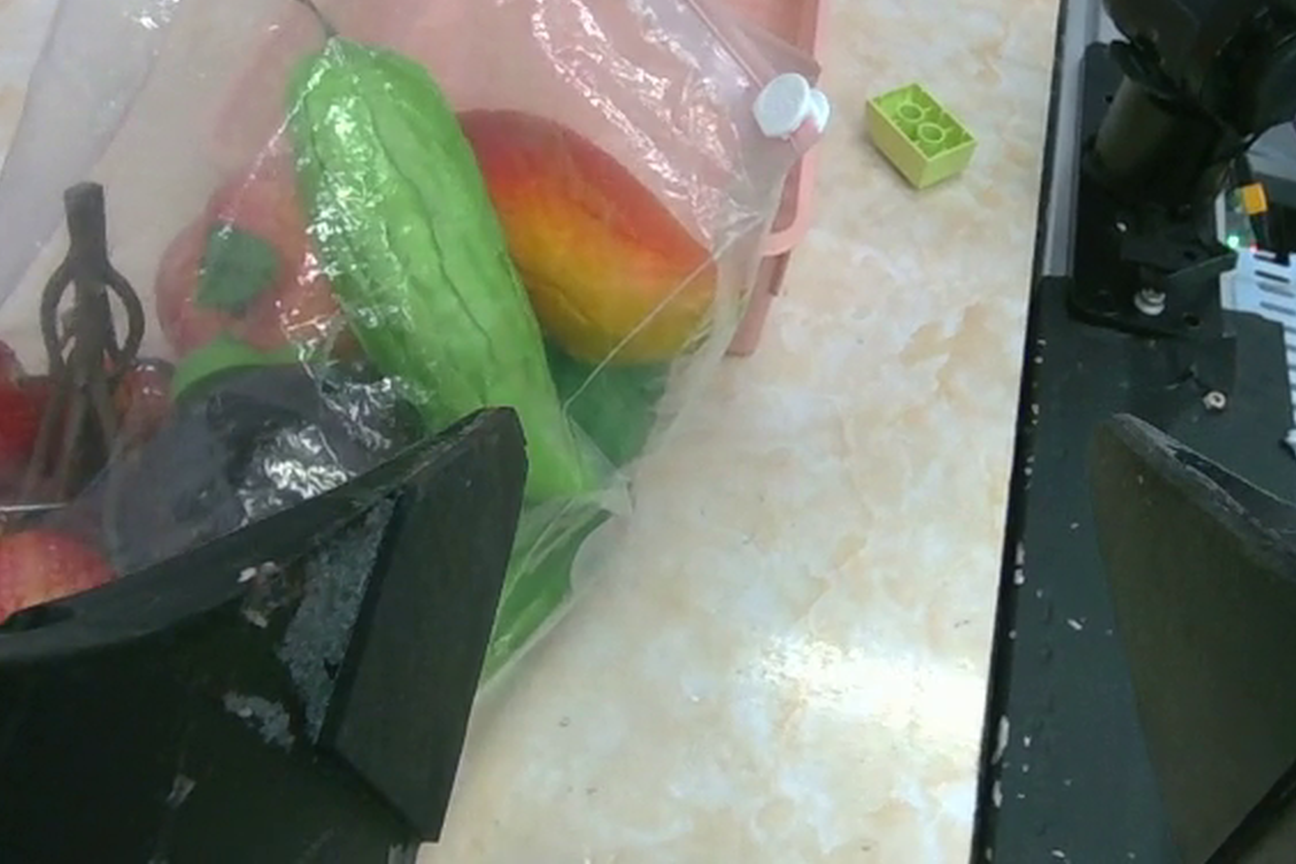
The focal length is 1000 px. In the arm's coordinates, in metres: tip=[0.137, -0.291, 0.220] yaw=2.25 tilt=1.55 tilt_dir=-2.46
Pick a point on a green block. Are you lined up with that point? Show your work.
Green block: pixel (920, 134)
Spot straight below the gripper: (728, 789)
Error right in the picture ≈ 0.076 m
Error up in the picture ≈ 0.285 m
Picture right, in the arm's axes = (cos(yaw), sin(yaw)) = (cos(2.25), sin(2.25)) = (-0.628, 0.778)
Picture up, in the arm's axes = (-sin(yaw), cos(yaw)) = (-0.778, -0.628)
Move = error right · picture right + error up · picture up = 0.076 · (-0.628, 0.778) + 0.285 · (-0.778, -0.628) = (-0.269, -0.120) m
Goal = tip + move = (0.137, -0.291) + (-0.269, -0.120) = (-0.132, -0.411) m
Distance to move = √((-0.269)² + (-0.120)²) = 0.295 m
Lined up (within 0.02 m)? 0.295 ≥ 0.02, so no
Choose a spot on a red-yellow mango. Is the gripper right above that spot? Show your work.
Red-yellow mango: pixel (589, 256)
Spot straight below the gripper: (728, 789)
Error right in the picture ≈ -0.047 m
Error up in the picture ≈ 0.090 m
Picture right, in the arm's axes = (cos(yaw), sin(yaw)) = (cos(2.25), sin(2.25)) = (-0.628, 0.778)
Picture up, in the arm's axes = (-sin(yaw), cos(yaw)) = (-0.778, -0.628)
Move = error right · picture right + error up · picture up = -0.047 · (-0.628, 0.778) + 0.090 · (-0.778, -0.628) = (-0.041, -0.093) m
Goal = tip + move = (0.137, -0.291) + (-0.041, -0.093) = (0.096, -0.384) m
Distance to move = √((-0.041)² + (-0.093)²) = 0.102 m
Lined up (within 0.02 m)? 0.102 ≥ 0.02, so no
